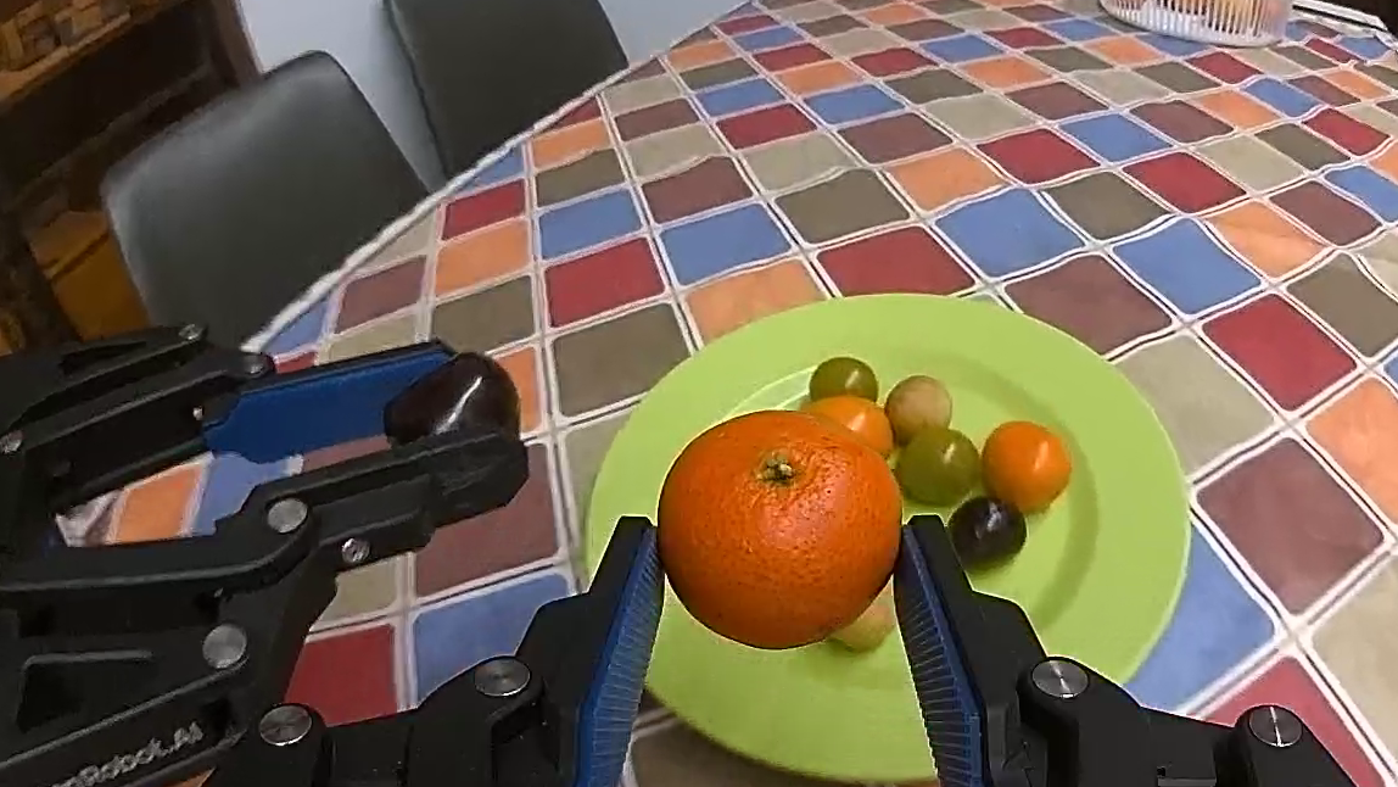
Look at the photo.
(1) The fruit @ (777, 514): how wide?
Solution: around 3.8 cm
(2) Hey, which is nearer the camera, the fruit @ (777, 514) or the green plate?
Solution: the fruit
